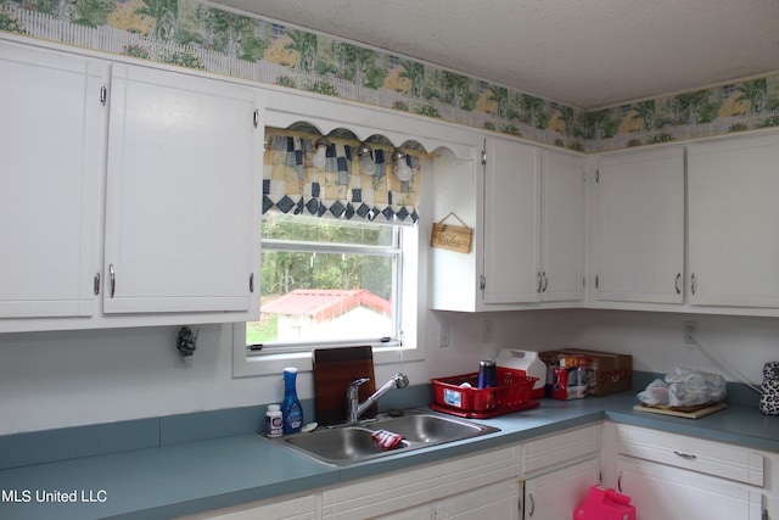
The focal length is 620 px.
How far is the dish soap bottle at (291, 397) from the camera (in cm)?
241.8
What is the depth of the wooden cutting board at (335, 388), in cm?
260.5
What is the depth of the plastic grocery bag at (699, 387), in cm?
293.9
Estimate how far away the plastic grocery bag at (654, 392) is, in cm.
300.2
